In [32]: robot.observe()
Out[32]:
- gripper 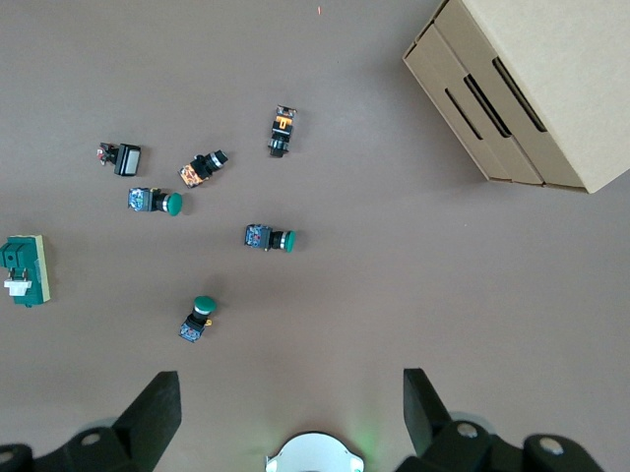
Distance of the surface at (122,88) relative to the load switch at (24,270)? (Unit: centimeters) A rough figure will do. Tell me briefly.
Just about 35 cm.
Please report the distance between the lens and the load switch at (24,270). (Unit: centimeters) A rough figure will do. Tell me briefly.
63 cm from the camera.
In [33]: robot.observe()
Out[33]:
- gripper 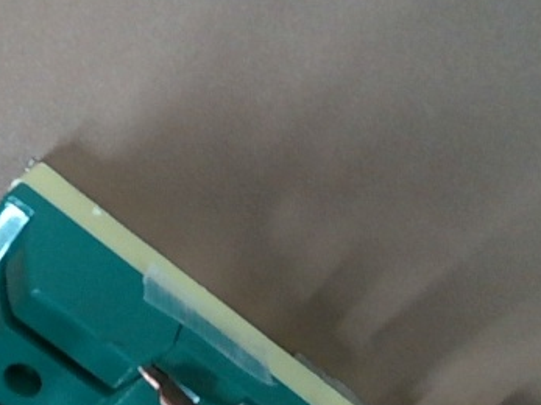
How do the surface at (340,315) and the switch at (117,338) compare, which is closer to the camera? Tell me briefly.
It looks like the switch at (117,338) is nearer.
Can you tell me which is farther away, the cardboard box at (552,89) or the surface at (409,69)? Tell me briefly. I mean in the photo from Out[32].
The surface at (409,69).
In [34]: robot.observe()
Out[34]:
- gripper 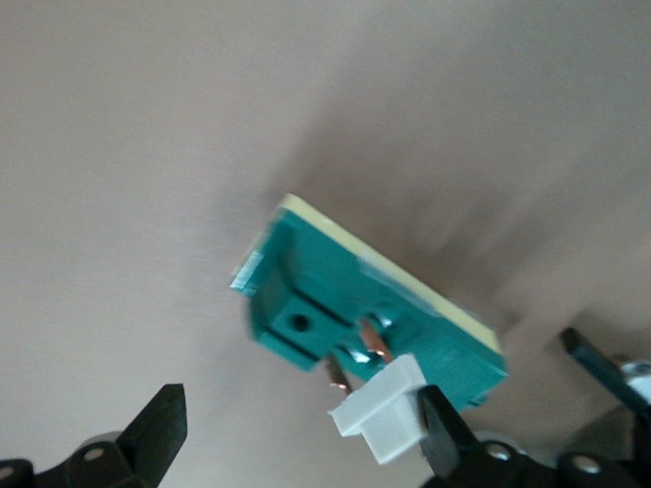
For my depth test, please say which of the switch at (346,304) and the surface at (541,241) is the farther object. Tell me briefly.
the surface at (541,241)
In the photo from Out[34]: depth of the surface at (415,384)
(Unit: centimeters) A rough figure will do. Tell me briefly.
14 cm or so.
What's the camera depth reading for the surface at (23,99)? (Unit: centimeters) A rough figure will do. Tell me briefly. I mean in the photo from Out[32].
The camera is 61 cm from the surface at (23,99).
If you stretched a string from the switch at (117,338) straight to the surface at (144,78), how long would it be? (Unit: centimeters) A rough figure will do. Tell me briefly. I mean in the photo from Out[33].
Around 6 cm.
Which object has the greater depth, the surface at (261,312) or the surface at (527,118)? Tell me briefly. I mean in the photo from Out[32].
Farther: the surface at (261,312)
